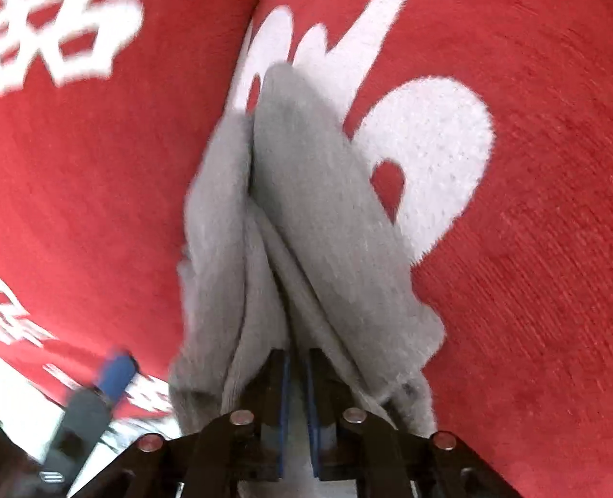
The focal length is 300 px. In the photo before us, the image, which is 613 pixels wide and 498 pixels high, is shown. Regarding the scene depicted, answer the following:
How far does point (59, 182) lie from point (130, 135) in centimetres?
8.5

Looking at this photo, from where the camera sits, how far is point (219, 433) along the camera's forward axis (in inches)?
2.78

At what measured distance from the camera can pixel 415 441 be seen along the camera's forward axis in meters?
0.073

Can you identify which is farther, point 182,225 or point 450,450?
point 182,225

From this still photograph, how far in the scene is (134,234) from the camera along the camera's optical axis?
28.2 cm

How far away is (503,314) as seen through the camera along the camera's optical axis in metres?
0.081

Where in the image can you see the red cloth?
[564, 244]

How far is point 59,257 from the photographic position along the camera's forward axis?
254 millimetres

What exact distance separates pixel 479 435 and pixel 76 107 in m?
0.324

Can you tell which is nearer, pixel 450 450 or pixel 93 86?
pixel 450 450

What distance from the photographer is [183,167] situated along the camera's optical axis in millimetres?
264

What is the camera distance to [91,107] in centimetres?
16.9

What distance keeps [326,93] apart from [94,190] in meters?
0.220

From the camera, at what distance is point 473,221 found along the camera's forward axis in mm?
87

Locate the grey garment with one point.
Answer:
[313,196]

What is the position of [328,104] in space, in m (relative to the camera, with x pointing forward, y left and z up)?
(0.135, -0.011, 0.072)

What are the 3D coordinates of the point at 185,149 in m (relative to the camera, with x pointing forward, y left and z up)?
(0.251, 0.110, 0.095)

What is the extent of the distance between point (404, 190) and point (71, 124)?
248 millimetres

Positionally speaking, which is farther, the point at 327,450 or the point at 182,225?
the point at 182,225
